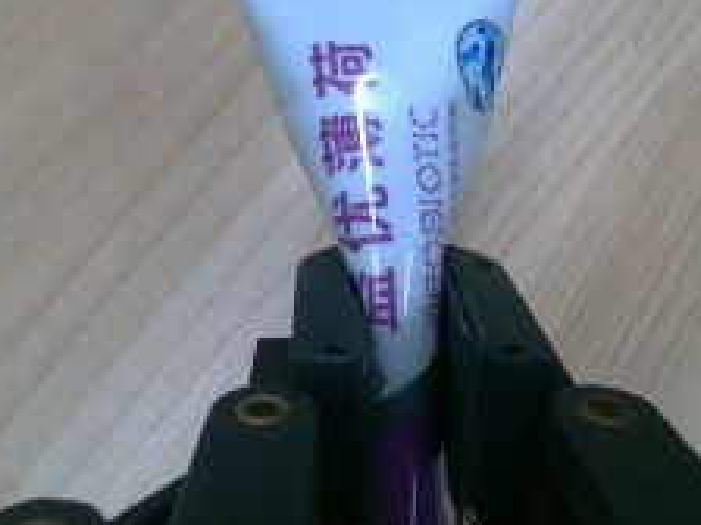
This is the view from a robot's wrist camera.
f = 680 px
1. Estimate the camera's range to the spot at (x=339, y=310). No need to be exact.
9 centimeters.
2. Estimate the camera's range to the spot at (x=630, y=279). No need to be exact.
16 centimeters.
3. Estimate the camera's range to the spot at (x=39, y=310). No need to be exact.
16 centimeters.
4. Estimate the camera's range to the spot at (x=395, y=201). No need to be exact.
9 centimeters.
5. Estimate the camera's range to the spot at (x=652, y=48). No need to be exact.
17 centimeters.
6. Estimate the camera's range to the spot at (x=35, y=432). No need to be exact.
15 centimeters.
